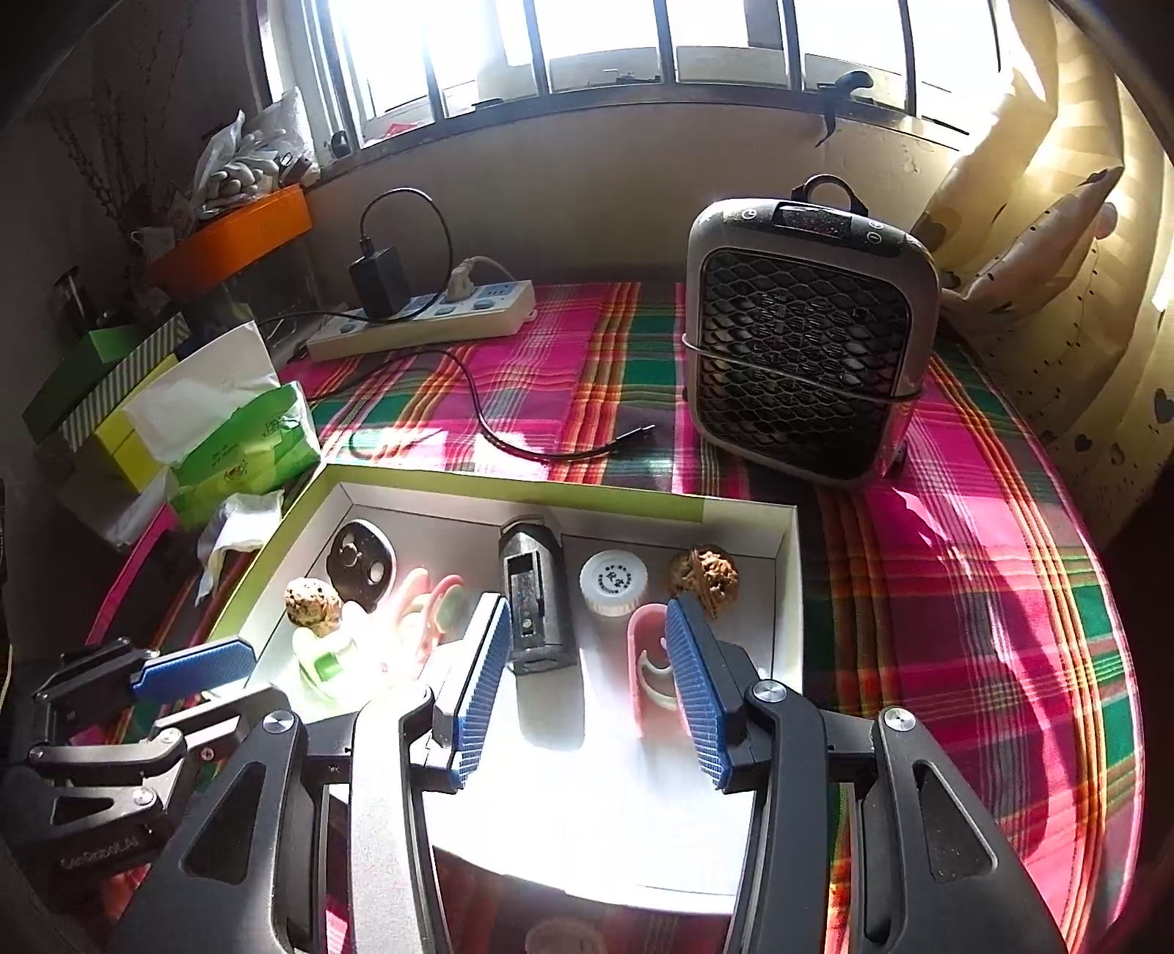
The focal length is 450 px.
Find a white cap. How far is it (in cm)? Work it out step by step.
Position in the image: (613, 581)
Edges: (580, 583), (647, 583)
Size in pixels = 647 - 580 = 67 px
Physical size ~ 2.6 cm
Distance = focal length * physical size / size in pixels = 450 * 2.6 / 67 = 17.5 cm
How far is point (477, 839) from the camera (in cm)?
12.2
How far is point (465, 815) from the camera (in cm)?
12.9
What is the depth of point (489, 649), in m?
0.098
